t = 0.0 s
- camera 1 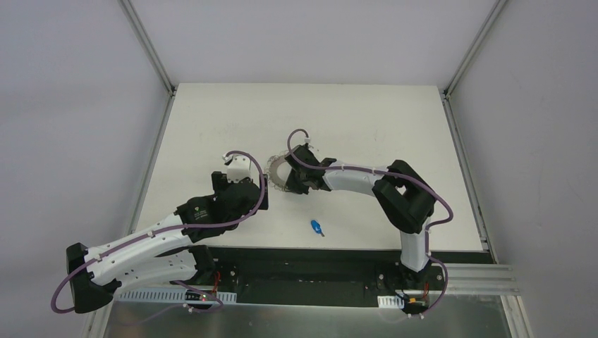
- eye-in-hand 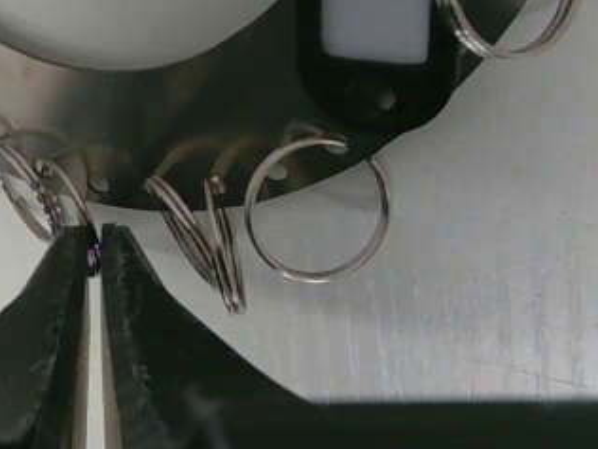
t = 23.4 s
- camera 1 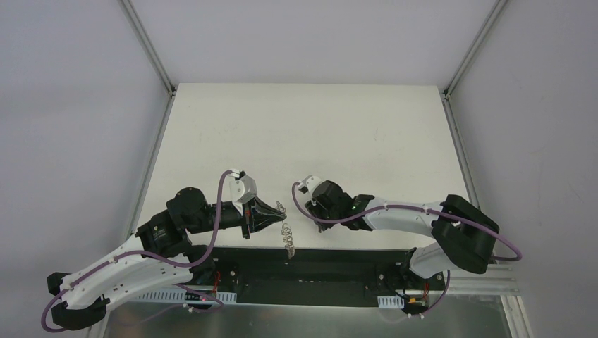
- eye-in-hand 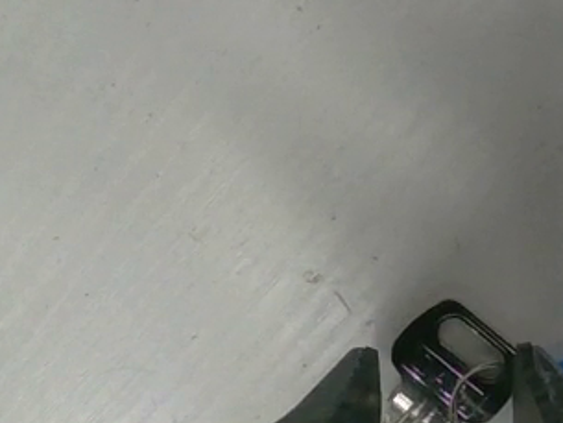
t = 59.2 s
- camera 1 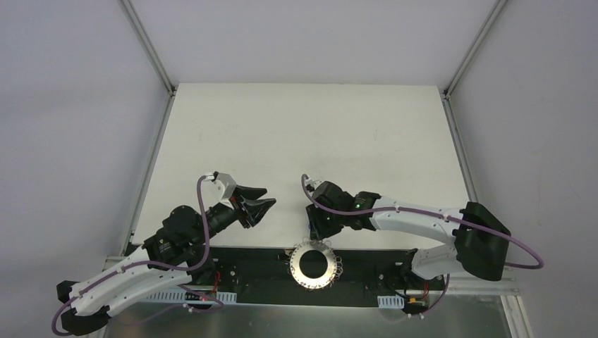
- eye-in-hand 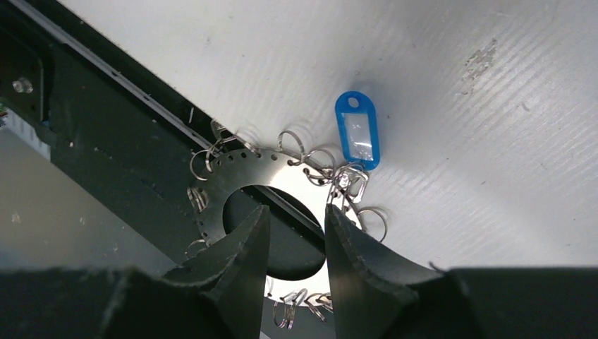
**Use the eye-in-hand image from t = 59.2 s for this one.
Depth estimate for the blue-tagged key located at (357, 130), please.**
Approx. 16.5 centimetres.

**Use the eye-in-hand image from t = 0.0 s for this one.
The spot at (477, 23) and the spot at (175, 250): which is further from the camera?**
The spot at (175, 250).

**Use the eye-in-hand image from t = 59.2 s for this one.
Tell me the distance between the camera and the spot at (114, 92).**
Approx. 23.3 centimetres.

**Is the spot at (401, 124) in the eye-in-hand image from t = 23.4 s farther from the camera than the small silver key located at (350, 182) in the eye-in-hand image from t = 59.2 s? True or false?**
False.

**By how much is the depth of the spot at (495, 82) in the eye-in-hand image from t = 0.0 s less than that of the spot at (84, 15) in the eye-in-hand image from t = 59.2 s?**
8.9 centimetres.

